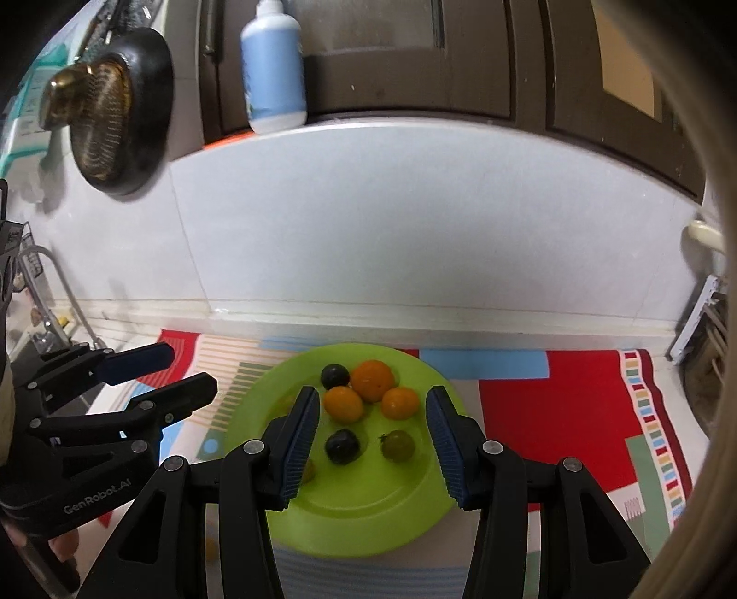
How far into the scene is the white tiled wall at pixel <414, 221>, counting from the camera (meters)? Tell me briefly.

0.245 m, roughly.

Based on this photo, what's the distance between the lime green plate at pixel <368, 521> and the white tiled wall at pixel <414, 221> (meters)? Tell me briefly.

0.253 m or so.

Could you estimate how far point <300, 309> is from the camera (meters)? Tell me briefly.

Roughly 0.319 m from the viewpoint.

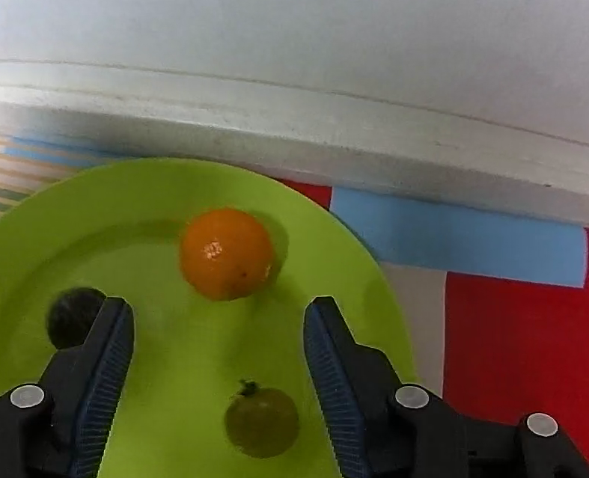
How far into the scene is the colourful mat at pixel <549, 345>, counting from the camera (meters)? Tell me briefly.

0.209 m, roughly.

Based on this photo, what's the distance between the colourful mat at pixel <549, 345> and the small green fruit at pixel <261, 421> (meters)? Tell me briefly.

0.152 m or so.

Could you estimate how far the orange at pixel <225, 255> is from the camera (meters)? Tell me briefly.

Roughly 0.185 m from the viewpoint.

